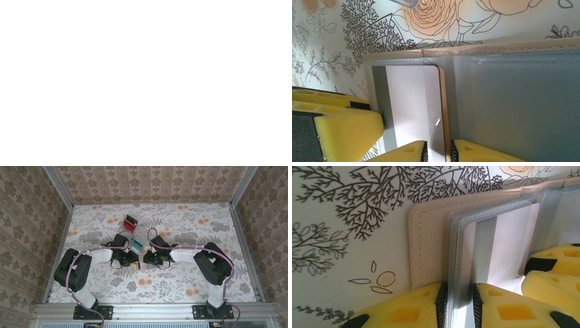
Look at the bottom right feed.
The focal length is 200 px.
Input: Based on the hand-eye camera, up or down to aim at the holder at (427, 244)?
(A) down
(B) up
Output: B
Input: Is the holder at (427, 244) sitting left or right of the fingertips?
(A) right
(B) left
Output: B
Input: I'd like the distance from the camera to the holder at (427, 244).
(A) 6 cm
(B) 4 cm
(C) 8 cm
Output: C
